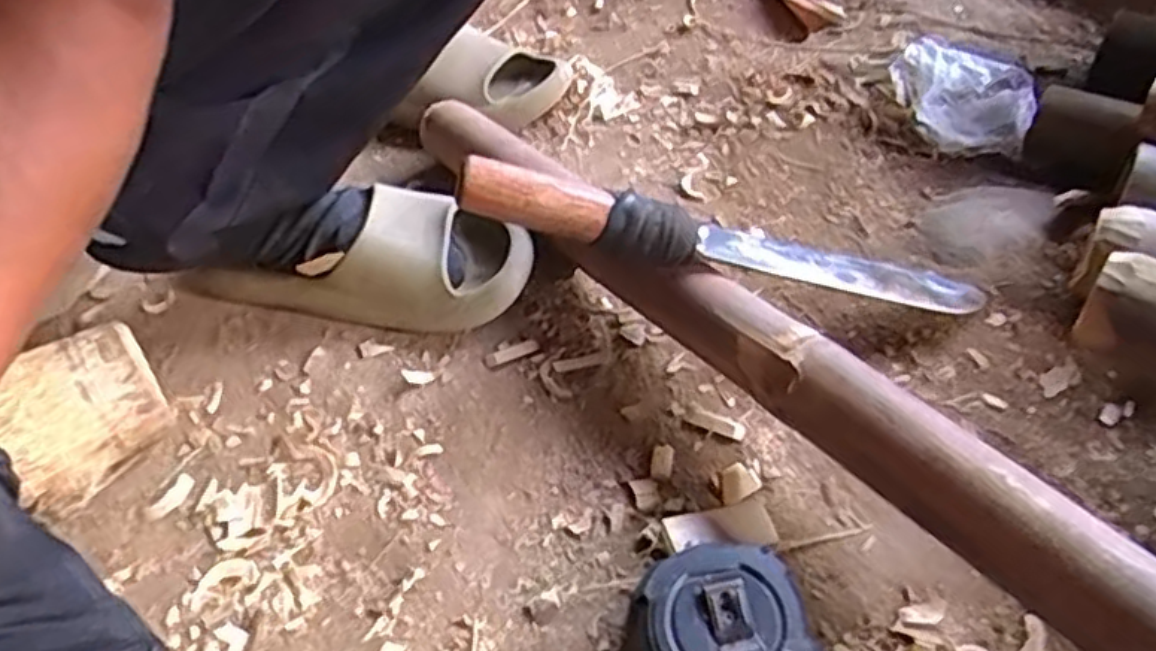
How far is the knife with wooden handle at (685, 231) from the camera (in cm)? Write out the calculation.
Edges: (460, 179), (975, 313)
True size: about 31.9 cm
Size in the image = sqrt((975 - 460)^2 + (313 - 179)^2) = 532 px
Focal length: about 880 px
Distance = focal length * true size / size in the image = 880 * 31.9 / 532 = 52.8 cm
